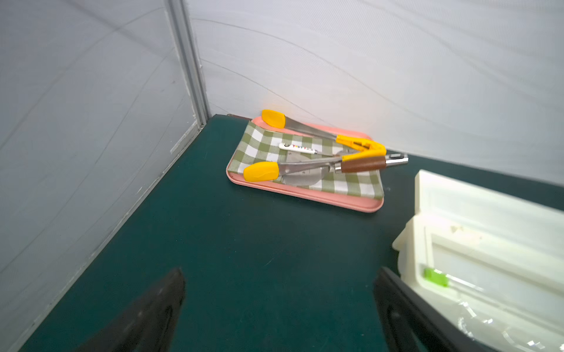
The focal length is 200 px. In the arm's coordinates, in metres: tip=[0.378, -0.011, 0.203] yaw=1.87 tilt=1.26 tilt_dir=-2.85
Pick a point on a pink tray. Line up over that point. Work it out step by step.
Pink tray: pixel (357, 203)
Where the gripper would land: (274, 344)
Offset right in the picture ≈ 0.148 m
Offset up in the picture ≈ 0.187 m
Picture right, in the arm's axes = (cos(yaw), sin(yaw)) = (cos(1.87), sin(1.87)) = (-0.295, 0.956)
Picture up, in the arm's axes = (-sin(yaw), cos(yaw)) = (-0.956, -0.295)
Move = offset right × picture right + offset up × picture up = 0.148 × (-0.295, 0.956) + 0.187 × (-0.956, -0.295) = (-0.222, 0.086) m
Target = tip + move = (0.378, -0.011) + (-0.222, 0.086) = (0.156, 0.075) m
Distance to move = √((-0.222)² + 0.086²) = 0.238 m
Already lined up (within 0.02 m)? 0.238 ≥ 0.02, so no
